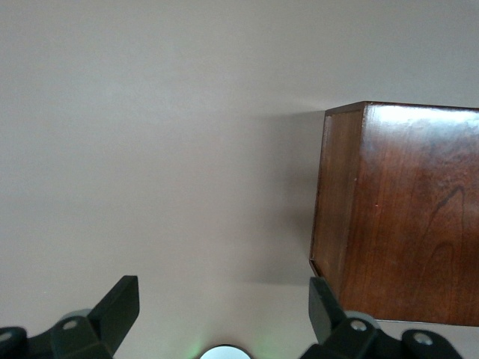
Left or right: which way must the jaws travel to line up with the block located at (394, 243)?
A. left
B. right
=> B
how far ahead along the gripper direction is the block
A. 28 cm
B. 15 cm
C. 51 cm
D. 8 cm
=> A
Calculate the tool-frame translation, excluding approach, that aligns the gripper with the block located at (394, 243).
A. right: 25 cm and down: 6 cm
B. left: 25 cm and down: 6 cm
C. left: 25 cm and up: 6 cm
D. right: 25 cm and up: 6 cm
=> A
